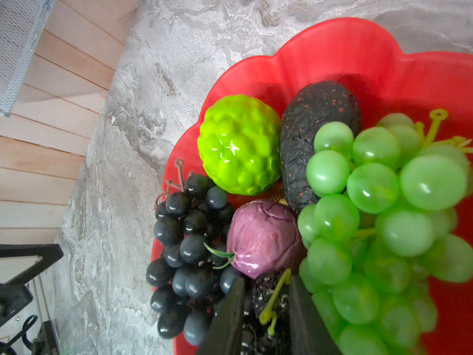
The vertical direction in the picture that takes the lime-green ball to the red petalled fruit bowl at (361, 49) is up.
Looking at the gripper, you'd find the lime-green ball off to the left in this shot.
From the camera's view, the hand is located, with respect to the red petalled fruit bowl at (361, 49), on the left.
